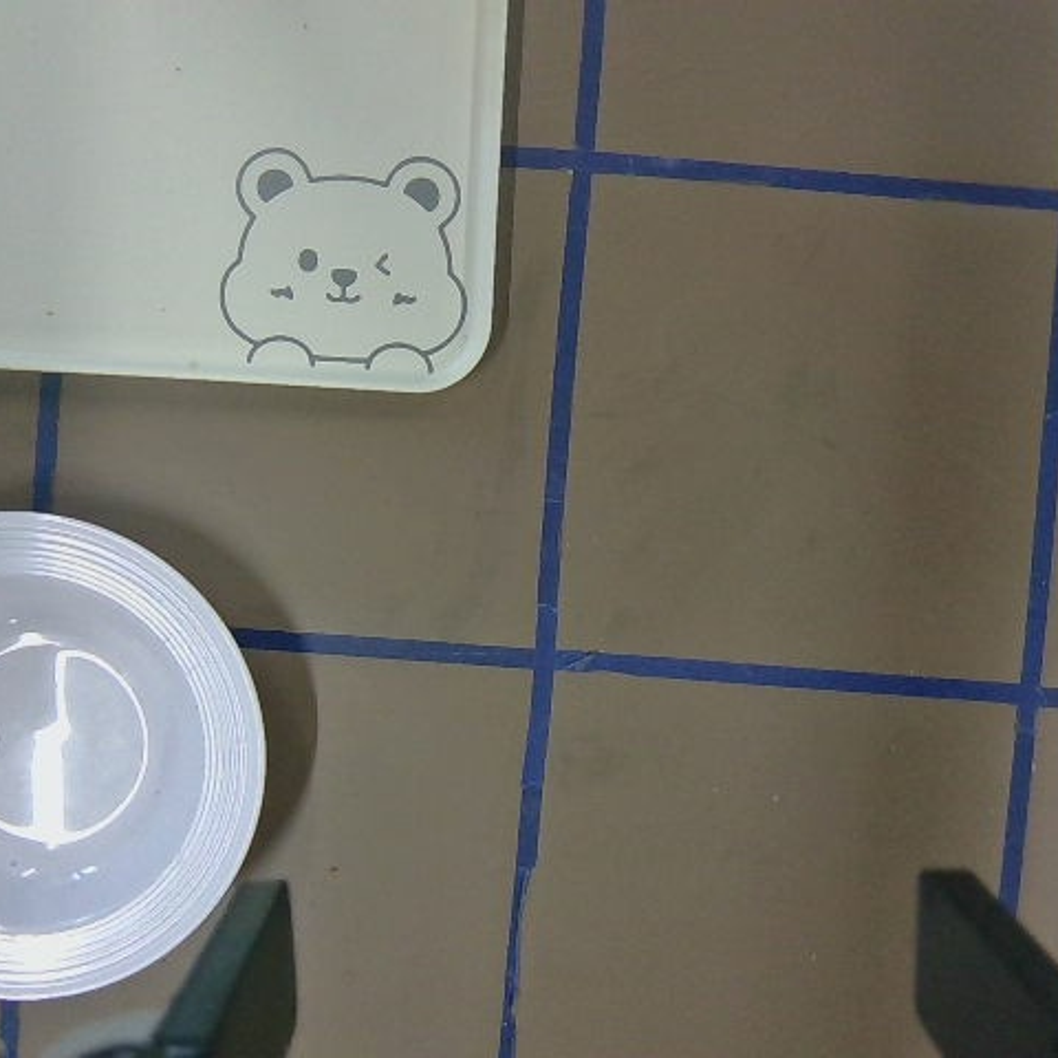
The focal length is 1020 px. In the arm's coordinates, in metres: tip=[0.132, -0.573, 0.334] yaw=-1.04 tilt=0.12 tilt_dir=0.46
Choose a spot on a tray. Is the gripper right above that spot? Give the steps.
Tray: at (236, 188)
Going straight down, the gripper lands at: (545, 666)
Gap right in the picture ≈ -0.144 m
Gap up in the picture ≈ 0.231 m
Picture right, in the arm's axes = (cos(yaw), sin(yaw)) = (cos(-1.04), sin(-1.04)) = (0.506, -0.862)
Picture up, in the arm's axes = (-sin(yaw), cos(yaw)) = (0.862, 0.506)
Move = gap right × picture right + gap up × picture up = -0.144 × (0.506, -0.862) + 0.231 × (0.862, 0.506) = (0.126, 0.241) m
New position = tip + move = (0.132, -0.573) + (0.126, 0.241) = (0.258, -0.332) m
Distance to move = √(0.126² + 0.241²) = 0.272 m
Lined up (within 0.02 m)? 0.272 ≥ 0.02, so no
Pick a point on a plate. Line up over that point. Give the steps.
Plate: at (40, 726)
Going straight down, the gripper lands at: (545, 666)
Gap right in the picture ≈ -0.244 m
Gap up in the picture ≈ -0.024 m
Picture right, in the arm's axes = (cos(yaw), sin(yaw)) = (cos(-1.04), sin(-1.04)) = (0.506, -0.862)
Picture up, in the arm's axes = (-sin(yaw), cos(yaw)) = (0.862, 0.506)
Move = gap right × picture right + gap up × picture up = -0.244 × (0.506, -0.862) + (-0.024) × (0.862, 0.506) = (-0.144, 0.198) m
New position = tip + move = (0.132, -0.573) + (-0.144, 0.198) = (-0.012, -0.375) m
Distance to move = √((-0.144)² + 0.198²) = 0.245 m
Lined up before moving (within 0.02 m)? 0.245 ≥ 0.02, so no
